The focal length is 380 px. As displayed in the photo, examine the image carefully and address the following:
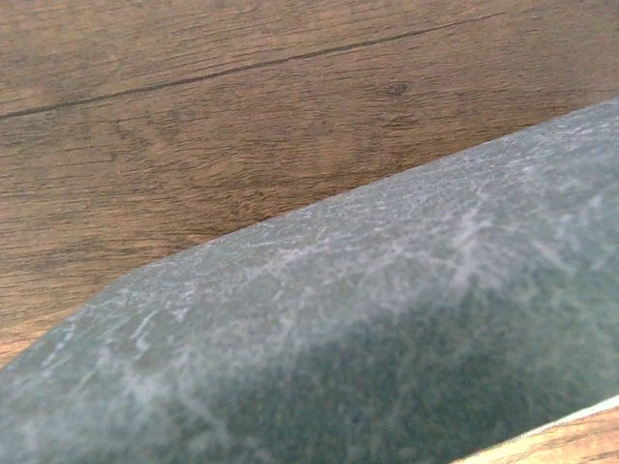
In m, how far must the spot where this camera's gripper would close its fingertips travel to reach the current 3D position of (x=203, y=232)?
0.050

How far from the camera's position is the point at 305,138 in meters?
0.108

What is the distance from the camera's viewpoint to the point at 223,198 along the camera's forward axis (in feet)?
0.357

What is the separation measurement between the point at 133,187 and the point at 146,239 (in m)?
0.015

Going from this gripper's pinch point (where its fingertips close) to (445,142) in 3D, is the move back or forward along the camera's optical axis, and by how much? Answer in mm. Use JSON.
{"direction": "forward", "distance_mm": 18}

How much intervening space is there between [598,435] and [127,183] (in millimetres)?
183

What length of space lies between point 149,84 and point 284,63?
0.122 ft

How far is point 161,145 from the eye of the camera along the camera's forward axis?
0.343ft

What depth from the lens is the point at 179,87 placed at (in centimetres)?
10.2

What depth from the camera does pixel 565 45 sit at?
112 millimetres

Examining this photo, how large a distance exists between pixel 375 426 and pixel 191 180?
88 mm

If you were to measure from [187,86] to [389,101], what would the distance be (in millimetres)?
57

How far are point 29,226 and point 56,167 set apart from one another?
18 mm

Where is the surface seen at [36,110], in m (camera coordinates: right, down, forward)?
(-0.074, -0.033, 0.099)

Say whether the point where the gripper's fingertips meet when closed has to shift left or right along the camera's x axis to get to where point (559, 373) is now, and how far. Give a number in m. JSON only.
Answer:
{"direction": "right", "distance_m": 0.024}

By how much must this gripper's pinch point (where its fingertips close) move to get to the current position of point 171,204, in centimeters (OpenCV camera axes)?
(-4.1, -4.3, 1.2)

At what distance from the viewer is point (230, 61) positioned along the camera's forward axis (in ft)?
0.337

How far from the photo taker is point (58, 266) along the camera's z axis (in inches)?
4.21

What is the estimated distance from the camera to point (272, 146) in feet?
0.354

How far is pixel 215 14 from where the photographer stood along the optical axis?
100mm

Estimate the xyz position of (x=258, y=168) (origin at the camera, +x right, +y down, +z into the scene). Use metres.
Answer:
(-0.016, -0.019, 0.108)

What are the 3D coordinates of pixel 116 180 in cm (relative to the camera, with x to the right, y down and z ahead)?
(-5.5, -1.5, 10.5)
